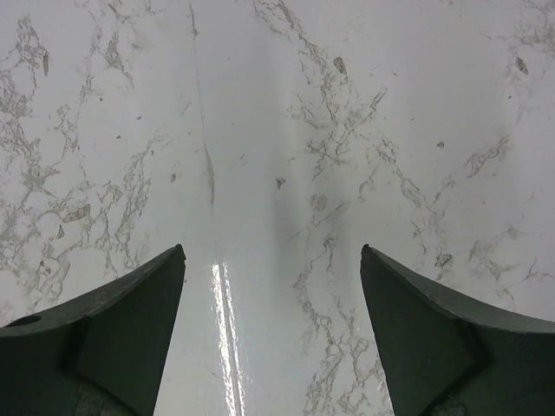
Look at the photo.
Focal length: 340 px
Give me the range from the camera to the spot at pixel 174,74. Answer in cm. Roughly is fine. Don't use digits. twenty-seven centimetres
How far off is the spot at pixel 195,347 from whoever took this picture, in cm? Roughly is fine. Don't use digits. twenty-five centimetres
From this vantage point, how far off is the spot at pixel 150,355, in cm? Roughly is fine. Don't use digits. eleven centimetres
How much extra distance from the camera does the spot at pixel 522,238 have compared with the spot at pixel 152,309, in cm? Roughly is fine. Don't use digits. twelve centimetres
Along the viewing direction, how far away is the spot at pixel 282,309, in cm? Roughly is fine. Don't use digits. twenty-five centimetres
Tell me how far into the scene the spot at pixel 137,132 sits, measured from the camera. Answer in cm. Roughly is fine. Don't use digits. twenty-seven centimetres
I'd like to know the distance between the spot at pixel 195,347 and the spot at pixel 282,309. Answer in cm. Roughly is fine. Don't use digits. seven centimetres
